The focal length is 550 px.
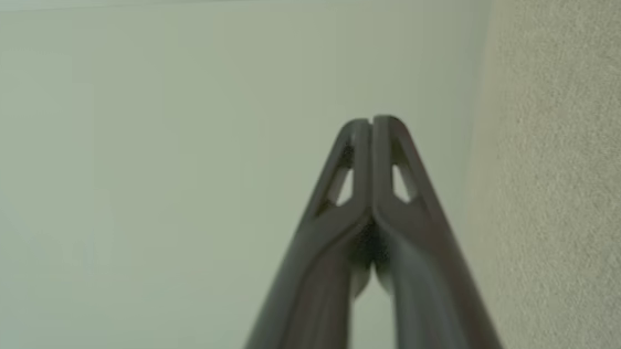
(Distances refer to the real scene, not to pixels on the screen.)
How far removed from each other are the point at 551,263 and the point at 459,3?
0.516m

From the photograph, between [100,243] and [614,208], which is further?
[100,243]

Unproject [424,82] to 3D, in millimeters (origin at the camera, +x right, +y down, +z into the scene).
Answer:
(176, -140, 809)

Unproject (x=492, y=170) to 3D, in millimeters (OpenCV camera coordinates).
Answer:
(139, -3, 410)

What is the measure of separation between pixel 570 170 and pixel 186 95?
63.7 centimetres

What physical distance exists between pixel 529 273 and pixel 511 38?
0.150m

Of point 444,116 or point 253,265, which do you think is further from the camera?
point 253,265

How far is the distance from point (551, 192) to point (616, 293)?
68 mm

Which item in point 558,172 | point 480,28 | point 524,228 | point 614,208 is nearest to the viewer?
point 614,208

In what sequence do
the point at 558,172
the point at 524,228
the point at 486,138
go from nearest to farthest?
1. the point at 558,172
2. the point at 524,228
3. the point at 486,138

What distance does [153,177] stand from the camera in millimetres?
911

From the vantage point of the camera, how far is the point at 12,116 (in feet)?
2.716

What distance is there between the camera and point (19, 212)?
956mm

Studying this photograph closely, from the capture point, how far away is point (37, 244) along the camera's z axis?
1.008m

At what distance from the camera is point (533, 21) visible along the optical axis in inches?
11.83

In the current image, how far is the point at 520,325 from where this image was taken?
14.31 inches

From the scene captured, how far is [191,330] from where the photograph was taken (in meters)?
1.198

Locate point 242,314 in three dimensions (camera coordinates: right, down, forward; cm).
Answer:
(-13.1, 27.6, 117.1)

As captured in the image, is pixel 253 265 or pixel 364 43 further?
pixel 253 265

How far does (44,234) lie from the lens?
994 mm

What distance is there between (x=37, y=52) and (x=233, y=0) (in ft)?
0.924

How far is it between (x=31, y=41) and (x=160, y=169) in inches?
10.60

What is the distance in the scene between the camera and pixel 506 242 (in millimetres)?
384
